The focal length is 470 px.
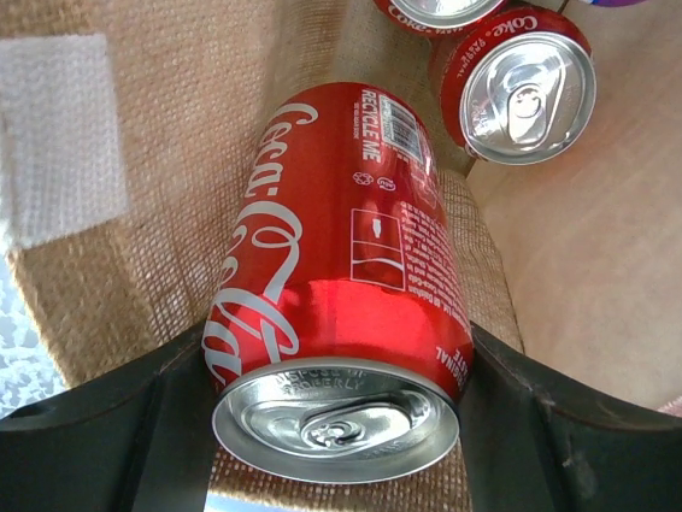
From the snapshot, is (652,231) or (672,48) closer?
(652,231)

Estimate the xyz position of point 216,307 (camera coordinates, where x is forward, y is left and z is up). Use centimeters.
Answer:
(10.5, 2.8, -1.1)

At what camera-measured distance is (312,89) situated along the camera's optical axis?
0.509 feet

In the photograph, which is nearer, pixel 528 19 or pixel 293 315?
pixel 293 315

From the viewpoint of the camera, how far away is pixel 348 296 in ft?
0.30

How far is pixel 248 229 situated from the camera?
4.55 inches

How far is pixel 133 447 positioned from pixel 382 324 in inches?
1.89

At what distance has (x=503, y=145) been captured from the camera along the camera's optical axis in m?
0.20

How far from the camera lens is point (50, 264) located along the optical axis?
93 mm

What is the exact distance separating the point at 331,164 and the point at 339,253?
32mm

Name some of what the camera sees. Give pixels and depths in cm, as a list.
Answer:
- red cola can [340,275]: 9.4 cm
- canvas bag [159,154]: 12.5 cm

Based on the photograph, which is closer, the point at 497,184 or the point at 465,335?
the point at 465,335

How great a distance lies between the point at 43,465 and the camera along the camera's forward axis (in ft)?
0.18

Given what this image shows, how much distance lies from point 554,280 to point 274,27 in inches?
5.82

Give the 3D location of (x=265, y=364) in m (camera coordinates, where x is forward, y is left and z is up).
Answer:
(0.090, 0.014, -0.021)

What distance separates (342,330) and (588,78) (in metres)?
0.16

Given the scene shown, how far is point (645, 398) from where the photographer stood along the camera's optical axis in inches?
5.68

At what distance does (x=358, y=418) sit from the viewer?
3.83 inches
